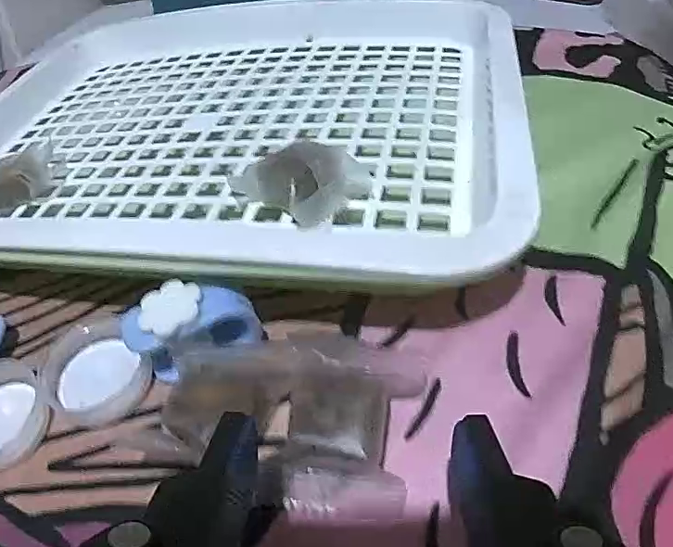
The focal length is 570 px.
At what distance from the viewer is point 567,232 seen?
20.9 cm

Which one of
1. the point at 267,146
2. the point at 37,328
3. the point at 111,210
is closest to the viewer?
the point at 37,328

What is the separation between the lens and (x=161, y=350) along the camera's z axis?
0.17 m

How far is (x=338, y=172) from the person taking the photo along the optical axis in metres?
0.20

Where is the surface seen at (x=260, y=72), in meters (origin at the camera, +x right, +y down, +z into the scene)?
(-0.047, -0.123, 0.332)

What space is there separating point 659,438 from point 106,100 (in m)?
0.34

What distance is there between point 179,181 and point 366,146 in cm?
8.5

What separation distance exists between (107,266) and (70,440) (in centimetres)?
5.9

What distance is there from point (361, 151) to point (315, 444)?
14.3 cm

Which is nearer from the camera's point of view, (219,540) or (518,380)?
(219,540)

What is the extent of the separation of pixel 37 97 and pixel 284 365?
29.8cm

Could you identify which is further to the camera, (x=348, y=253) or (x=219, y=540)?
(x=348, y=253)

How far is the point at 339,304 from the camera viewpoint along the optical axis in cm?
19.6

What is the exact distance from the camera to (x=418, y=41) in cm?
33.9

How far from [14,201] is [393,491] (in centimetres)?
22.4

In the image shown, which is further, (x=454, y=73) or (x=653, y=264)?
(x=454, y=73)

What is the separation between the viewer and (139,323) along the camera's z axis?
0.554 ft

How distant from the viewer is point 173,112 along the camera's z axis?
0.30 m

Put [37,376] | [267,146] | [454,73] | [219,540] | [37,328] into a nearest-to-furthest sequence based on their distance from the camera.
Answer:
[219,540] → [37,376] → [37,328] → [267,146] → [454,73]

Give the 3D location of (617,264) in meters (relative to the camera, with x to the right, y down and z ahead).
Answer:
(0.104, -0.004, 0.193)

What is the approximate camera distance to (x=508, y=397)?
0.16 m

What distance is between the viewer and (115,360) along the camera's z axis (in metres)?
0.18

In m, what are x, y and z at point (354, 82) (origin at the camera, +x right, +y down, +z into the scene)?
(0.010, -0.106, 0.303)
